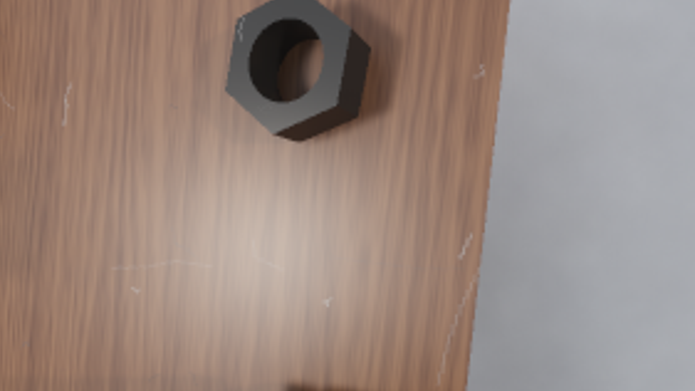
- the spot at pixel column 488, row 387 camera distance: 0.769 m
- farther object (the spot at pixel column 25, row 65 | the spot at pixel column 560, row 127): the spot at pixel column 560, row 127
- lens-to-spot at pixel column 622, row 285 distance: 0.724 m
- depth to the spot at pixel column 404, row 55: 0.121 m
- depth reading for the spot at pixel column 322, row 374: 0.123 m
